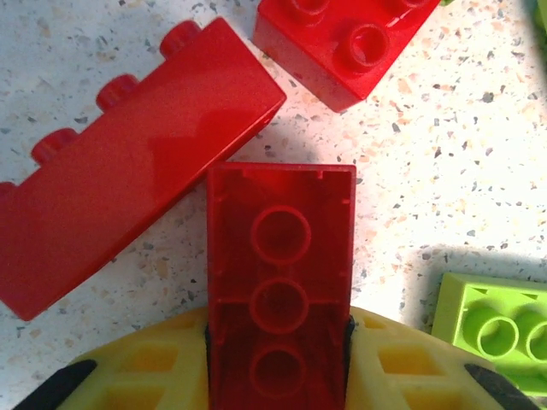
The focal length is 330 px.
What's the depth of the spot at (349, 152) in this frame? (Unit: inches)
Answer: It's 3.8 inches away.
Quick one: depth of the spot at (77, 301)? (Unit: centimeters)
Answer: The camera is 9.1 centimeters from the spot at (77, 301).
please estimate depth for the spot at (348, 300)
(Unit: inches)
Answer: 2.9 inches, roughly.
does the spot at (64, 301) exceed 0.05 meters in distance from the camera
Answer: yes
